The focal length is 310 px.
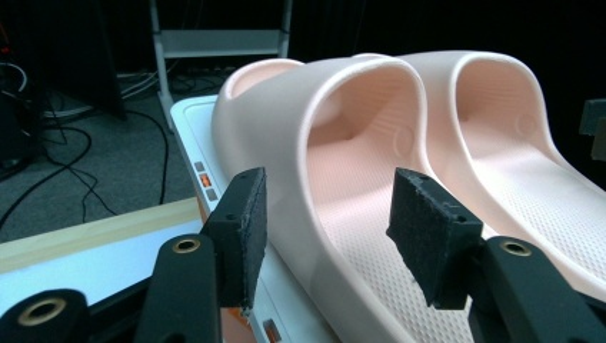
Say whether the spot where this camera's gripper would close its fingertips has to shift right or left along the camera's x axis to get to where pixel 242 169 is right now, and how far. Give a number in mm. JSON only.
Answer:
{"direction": "left", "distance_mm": 42}

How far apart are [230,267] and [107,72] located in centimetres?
153.0

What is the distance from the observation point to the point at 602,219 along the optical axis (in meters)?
0.15

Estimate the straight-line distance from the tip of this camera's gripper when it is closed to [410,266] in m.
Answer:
0.04

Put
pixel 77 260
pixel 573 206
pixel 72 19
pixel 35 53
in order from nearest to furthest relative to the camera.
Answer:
pixel 573 206 → pixel 77 260 → pixel 72 19 → pixel 35 53

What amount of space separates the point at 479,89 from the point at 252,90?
159mm

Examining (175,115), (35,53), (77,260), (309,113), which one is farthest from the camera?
(35,53)

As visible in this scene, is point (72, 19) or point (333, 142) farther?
point (72, 19)

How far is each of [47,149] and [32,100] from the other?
229mm

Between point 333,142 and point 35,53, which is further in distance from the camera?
point 35,53

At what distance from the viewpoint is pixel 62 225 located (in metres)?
1.12

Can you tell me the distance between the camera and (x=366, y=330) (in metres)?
0.11

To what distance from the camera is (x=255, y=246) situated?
81mm

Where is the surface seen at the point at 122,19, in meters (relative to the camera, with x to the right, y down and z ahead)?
(-0.993, -0.838, 1.690)

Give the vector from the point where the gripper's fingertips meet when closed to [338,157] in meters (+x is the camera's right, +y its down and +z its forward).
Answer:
(0.012, -0.016, 0.079)

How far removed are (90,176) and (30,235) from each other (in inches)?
12.44

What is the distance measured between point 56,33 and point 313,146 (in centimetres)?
161.4

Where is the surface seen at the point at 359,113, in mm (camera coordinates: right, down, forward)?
(37, -39, 206)

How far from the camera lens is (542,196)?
16.8 cm

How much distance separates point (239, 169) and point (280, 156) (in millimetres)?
39

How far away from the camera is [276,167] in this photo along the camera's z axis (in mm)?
141

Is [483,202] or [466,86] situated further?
[466,86]

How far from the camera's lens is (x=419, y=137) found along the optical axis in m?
0.16

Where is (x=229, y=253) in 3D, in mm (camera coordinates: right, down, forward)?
(-17, 19, 72)

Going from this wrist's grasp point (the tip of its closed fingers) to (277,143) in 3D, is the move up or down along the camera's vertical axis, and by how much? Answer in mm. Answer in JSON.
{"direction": "up", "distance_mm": 20}

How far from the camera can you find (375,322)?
0.10m

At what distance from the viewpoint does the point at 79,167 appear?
1342 mm
